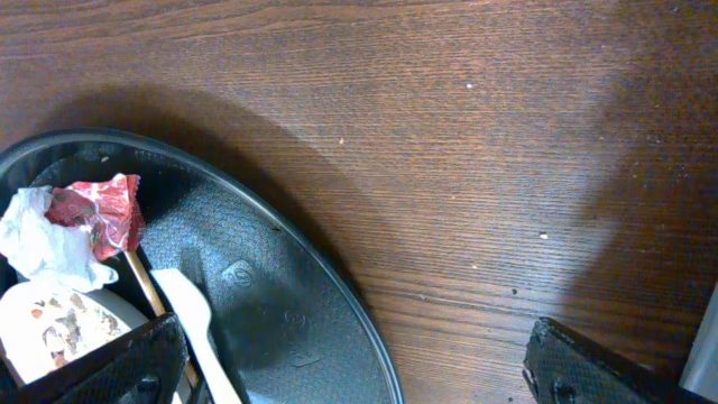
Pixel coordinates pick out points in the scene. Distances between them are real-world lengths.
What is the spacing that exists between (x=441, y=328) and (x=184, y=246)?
171 mm

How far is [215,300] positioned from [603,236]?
0.232 meters

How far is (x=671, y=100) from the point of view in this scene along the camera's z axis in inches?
5.52

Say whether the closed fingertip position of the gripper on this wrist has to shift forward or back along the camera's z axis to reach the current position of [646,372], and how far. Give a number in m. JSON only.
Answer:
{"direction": "back", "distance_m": 0.030}

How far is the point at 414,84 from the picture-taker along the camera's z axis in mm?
166

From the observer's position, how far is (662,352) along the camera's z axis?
0.175 meters

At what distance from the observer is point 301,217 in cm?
21.0

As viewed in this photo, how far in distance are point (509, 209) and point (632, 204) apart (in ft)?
0.163

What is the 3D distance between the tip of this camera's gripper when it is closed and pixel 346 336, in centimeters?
14.0

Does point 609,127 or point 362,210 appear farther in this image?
point 362,210

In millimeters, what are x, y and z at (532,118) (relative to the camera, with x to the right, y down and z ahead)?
(76, -36, 157)

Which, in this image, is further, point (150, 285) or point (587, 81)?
point (150, 285)

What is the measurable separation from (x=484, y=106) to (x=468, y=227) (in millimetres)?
59

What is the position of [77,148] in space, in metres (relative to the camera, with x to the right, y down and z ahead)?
(-0.175, -0.033, 0.227)

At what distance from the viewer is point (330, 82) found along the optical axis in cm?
17.8

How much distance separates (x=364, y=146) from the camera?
18.4 cm

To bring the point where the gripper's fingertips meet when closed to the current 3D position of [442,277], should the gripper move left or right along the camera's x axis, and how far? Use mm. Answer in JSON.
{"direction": "right", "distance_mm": 47}

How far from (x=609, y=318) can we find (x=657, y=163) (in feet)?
0.258

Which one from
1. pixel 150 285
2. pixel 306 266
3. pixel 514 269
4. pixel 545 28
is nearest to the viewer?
pixel 545 28

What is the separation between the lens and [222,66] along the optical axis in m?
0.191

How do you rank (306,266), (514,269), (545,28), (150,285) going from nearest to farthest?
(545,28)
(514,269)
(306,266)
(150,285)

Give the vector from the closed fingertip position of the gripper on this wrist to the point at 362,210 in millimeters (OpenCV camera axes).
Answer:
(4, -30, 102)

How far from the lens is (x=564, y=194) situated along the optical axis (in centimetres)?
16.3

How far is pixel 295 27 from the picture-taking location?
17.3 cm

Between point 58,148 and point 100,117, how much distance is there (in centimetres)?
3.2

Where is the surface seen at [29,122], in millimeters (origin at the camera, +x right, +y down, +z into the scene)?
(-225, -54, 249)
